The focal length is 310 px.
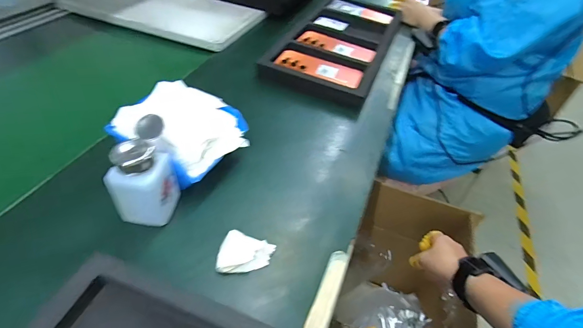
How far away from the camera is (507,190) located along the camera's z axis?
1.415m

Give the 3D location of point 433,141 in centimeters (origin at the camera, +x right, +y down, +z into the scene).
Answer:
(40.3, -6.2, 88.3)

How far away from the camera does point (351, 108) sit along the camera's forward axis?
23.07 inches

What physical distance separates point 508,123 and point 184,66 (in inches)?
32.92

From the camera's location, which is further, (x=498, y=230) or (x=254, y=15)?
(x=498, y=230)

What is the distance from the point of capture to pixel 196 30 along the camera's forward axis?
0.744 m

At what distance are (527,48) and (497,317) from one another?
629 mm

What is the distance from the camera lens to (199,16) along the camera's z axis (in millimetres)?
785

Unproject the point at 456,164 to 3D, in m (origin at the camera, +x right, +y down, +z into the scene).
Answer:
(0.477, 0.002, 0.903)

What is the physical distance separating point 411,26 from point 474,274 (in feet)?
2.510

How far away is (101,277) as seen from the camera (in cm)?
29.9

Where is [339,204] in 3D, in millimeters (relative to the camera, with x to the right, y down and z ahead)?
(72, 61, 470)

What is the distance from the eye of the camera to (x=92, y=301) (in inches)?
11.60

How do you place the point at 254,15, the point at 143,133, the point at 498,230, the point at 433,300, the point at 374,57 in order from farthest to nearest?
the point at 498,230, the point at 433,300, the point at 254,15, the point at 374,57, the point at 143,133

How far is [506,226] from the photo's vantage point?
133.7 cm

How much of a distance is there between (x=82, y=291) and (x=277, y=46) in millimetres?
632

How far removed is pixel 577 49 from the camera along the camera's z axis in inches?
31.45

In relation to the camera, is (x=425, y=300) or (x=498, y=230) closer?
(x=425, y=300)

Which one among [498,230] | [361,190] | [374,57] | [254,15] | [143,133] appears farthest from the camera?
[498,230]

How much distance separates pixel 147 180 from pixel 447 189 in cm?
136.4

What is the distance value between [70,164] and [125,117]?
118mm

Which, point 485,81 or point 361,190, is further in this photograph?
point 485,81

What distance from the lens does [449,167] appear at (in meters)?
0.912
